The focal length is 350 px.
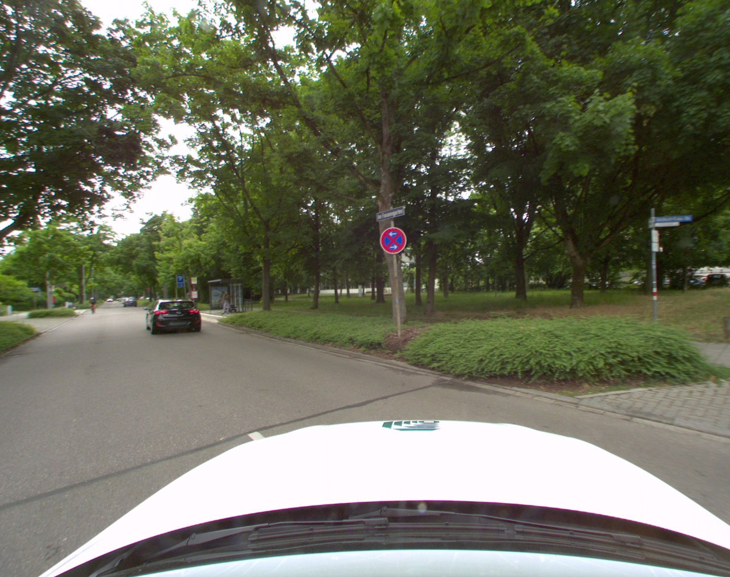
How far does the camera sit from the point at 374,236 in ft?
54.0

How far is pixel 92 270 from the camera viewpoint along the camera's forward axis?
7490cm

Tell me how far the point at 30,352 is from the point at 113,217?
38.5ft

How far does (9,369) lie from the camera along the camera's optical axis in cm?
949

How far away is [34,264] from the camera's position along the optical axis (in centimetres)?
3540

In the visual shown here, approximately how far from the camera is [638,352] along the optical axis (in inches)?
187

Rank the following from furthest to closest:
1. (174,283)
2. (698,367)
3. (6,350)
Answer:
(174,283), (6,350), (698,367)

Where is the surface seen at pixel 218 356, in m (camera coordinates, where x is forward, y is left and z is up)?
(9.64, 3.74, -1.74)

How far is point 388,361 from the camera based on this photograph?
7.59 m

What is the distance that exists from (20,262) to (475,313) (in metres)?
39.9

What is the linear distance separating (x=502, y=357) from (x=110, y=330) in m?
20.3

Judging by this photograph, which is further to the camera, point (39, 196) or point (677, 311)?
point (39, 196)

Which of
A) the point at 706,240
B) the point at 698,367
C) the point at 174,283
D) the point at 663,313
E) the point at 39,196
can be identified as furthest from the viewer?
the point at 174,283

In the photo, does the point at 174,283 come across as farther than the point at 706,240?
Yes

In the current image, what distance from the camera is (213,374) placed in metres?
7.33

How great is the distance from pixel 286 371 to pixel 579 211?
12889 mm

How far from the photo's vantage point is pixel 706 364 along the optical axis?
4638 mm

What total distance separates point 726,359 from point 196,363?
1086 cm

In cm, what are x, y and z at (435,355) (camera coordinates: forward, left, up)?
(658, -138, -127)

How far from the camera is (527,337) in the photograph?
18.1 ft

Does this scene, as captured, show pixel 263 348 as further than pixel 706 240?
No

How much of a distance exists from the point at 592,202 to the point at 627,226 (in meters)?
3.02

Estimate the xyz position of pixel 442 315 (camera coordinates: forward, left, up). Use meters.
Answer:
(15.49, -3.58, -1.22)
